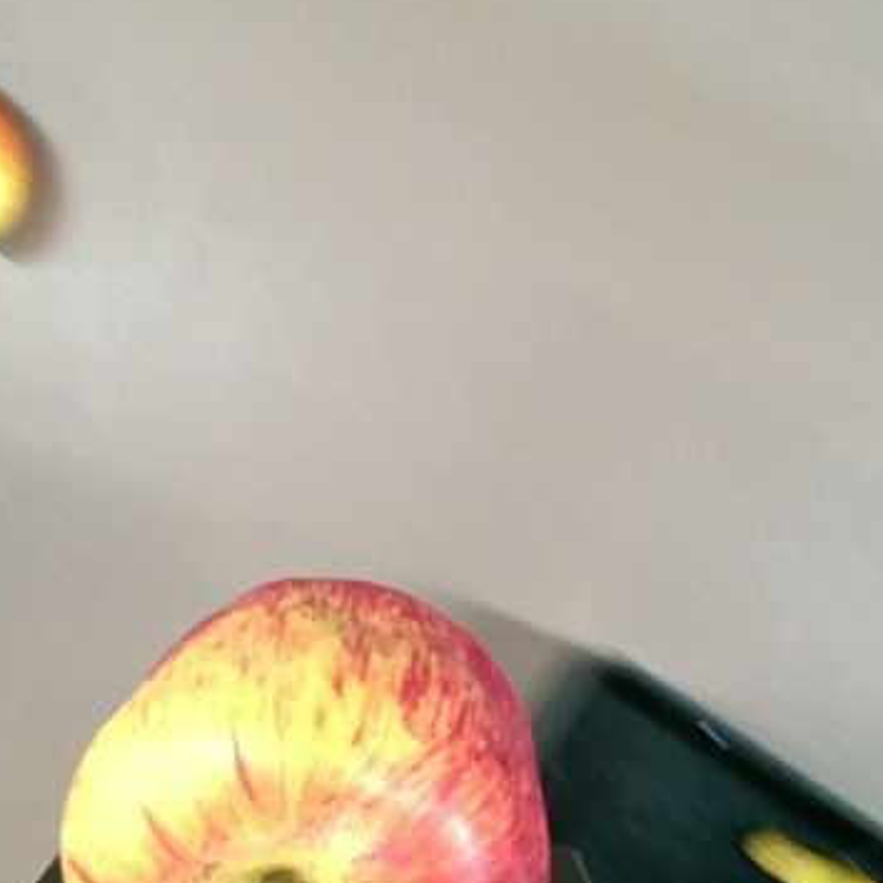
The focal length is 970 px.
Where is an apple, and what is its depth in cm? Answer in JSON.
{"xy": [308, 829], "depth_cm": 12.0}
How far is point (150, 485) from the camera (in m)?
0.473
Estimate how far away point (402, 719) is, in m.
0.123
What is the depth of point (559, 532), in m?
0.454
